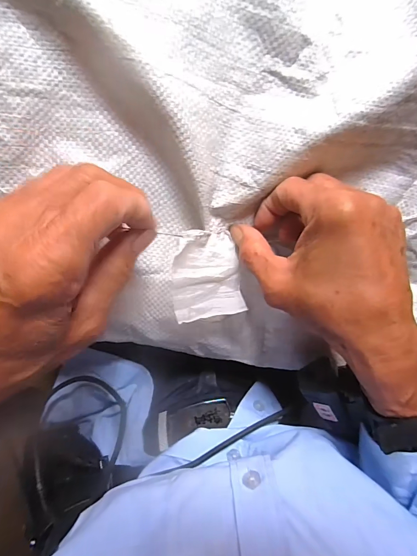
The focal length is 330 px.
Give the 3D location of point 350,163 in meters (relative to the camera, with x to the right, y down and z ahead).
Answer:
(0.107, -0.086, 0.246)

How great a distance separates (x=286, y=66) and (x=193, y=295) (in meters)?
0.165

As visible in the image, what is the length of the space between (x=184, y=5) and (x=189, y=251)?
148 mm

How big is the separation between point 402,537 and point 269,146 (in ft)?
0.874

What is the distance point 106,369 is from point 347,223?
0.865 feet

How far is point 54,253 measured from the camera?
141 mm

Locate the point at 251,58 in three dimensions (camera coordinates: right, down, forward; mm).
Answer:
(28, -144, 214)

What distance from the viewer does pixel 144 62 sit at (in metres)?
0.190

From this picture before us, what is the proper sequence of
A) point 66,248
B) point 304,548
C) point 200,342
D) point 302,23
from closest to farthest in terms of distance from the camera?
point 66,248 → point 304,548 → point 302,23 → point 200,342

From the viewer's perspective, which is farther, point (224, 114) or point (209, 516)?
point (224, 114)

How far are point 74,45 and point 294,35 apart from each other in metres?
0.136

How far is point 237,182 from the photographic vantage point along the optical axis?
0.773ft

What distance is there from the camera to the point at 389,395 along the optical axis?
208mm

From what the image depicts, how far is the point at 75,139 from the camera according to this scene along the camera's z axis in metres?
0.219

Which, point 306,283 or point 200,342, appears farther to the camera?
point 200,342

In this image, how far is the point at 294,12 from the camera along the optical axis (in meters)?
0.201

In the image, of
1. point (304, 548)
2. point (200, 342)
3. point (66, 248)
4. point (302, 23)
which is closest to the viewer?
point (66, 248)

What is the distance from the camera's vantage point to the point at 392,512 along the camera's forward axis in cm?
22.0

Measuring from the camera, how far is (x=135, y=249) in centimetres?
18.7

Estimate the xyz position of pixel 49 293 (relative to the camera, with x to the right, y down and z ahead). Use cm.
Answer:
(-6.9, 0.7, 14.2)

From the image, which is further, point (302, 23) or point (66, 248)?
point (302, 23)

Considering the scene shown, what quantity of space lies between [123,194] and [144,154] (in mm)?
84

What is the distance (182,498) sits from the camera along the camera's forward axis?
0.210 meters
